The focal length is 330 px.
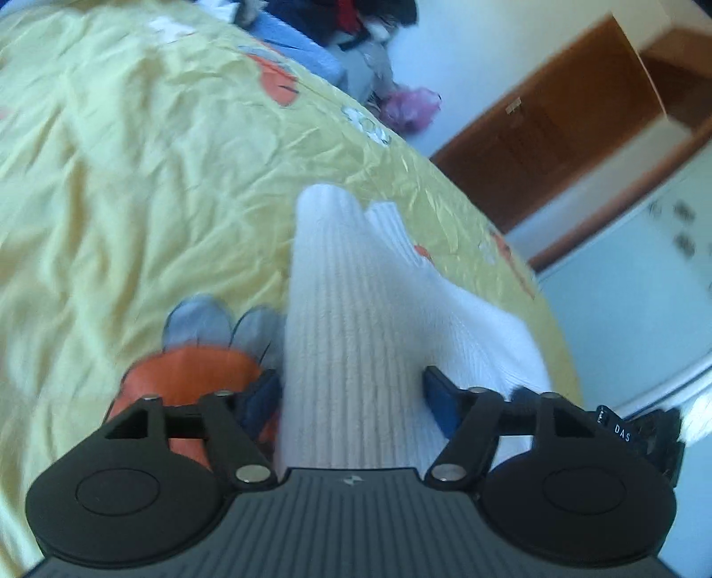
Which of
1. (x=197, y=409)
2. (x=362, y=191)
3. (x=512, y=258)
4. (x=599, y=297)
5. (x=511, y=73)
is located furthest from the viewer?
(x=511, y=73)

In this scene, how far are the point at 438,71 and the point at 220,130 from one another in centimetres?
202.4

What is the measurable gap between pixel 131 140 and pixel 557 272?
1518mm

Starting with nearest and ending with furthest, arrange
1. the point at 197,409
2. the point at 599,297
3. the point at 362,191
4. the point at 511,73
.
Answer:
1. the point at 197,409
2. the point at 362,191
3. the point at 599,297
4. the point at 511,73

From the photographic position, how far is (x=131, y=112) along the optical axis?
159mm

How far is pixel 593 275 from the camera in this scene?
111.1 centimetres

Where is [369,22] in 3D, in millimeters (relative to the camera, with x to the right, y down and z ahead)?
(81, -1327, 1199)

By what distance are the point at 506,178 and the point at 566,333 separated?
142.1 centimetres

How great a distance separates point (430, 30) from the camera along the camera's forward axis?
1480 millimetres

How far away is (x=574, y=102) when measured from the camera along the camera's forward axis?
1593mm

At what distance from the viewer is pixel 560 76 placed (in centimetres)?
149.4

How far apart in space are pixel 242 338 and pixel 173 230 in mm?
69

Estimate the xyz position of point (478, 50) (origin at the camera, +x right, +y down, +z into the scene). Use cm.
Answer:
(76.9, -151.7, 152.7)

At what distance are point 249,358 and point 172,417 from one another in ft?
0.24

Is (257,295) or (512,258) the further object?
(512,258)

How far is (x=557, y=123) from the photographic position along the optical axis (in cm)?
173.7

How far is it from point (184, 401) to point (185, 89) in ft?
0.80

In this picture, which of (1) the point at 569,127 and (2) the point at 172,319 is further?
(1) the point at 569,127

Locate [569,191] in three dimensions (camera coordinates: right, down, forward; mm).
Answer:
(1629, -807, 2041)

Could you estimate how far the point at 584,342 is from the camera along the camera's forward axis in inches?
40.68

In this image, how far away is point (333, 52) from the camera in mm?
1240

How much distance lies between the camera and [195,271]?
6.17 inches

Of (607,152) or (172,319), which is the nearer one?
(172,319)
